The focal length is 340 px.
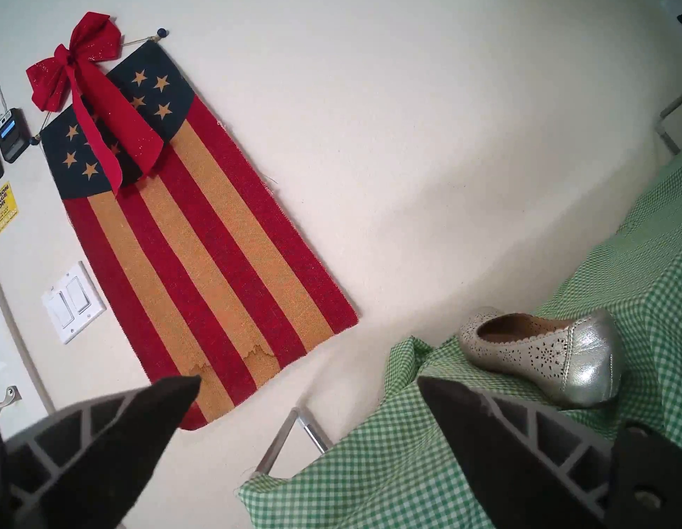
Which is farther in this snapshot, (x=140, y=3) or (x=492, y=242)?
(x=140, y=3)

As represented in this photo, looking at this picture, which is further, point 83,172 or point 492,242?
point 83,172

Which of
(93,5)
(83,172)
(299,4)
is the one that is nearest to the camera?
(83,172)

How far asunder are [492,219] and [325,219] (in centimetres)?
26.2

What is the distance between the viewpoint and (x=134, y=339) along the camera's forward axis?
512 mm

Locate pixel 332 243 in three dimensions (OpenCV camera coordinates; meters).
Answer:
(-0.012, -0.035, 0.549)

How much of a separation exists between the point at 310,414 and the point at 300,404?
21mm

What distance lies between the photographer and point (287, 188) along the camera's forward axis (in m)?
0.569

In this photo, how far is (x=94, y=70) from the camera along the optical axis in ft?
1.995

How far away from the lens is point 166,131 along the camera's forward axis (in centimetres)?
59.4

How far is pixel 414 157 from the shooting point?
0.568 metres

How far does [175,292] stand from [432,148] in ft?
1.597

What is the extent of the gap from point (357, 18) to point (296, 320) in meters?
0.571

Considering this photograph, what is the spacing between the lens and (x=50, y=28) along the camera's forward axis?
69.0 cm

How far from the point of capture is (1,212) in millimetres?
597

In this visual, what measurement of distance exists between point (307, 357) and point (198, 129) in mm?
444

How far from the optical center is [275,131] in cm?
58.9

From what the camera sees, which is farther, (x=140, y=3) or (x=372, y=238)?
(x=140, y=3)

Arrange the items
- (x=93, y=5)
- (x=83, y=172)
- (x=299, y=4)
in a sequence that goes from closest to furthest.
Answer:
1. (x=83, y=172)
2. (x=299, y=4)
3. (x=93, y=5)

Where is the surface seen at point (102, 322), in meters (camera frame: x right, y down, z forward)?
(-0.422, 0.099, 0.542)

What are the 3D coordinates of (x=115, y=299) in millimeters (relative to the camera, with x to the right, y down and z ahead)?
(-381, 56, 528)

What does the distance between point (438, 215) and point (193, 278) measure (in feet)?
1.343

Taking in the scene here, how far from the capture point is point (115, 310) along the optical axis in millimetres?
522
